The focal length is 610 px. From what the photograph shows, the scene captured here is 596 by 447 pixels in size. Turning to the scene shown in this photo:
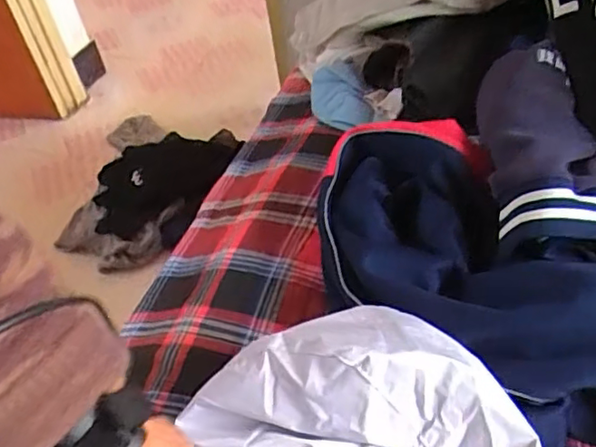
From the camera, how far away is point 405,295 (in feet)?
1.626

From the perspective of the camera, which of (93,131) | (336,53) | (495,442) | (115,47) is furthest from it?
(115,47)

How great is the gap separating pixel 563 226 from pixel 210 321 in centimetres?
32.2

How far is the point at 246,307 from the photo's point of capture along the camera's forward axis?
0.572 m

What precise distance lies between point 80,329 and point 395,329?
217 mm

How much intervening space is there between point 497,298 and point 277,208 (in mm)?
266

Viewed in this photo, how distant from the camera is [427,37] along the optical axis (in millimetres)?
733

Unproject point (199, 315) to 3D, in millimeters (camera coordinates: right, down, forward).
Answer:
(-92, 86, 572)

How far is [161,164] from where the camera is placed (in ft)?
4.710

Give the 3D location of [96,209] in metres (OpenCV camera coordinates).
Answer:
(-0.482, -0.033, 1.484)

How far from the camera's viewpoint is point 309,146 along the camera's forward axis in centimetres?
72.6

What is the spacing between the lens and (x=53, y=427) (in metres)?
0.308

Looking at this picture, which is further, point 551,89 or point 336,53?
point 336,53

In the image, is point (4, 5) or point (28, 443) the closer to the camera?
point (28, 443)

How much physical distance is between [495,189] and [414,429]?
22.9cm

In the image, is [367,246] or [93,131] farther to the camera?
[93,131]

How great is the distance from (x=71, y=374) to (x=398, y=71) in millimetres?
547

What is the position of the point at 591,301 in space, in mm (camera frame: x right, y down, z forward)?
(230, 61, 462)

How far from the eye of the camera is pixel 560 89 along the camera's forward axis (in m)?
0.573

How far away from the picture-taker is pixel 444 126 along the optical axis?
582 millimetres

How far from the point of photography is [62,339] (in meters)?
0.325

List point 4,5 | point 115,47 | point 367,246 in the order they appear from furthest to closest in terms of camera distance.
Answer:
point 115,47 → point 4,5 → point 367,246

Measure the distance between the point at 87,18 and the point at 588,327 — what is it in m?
2.172
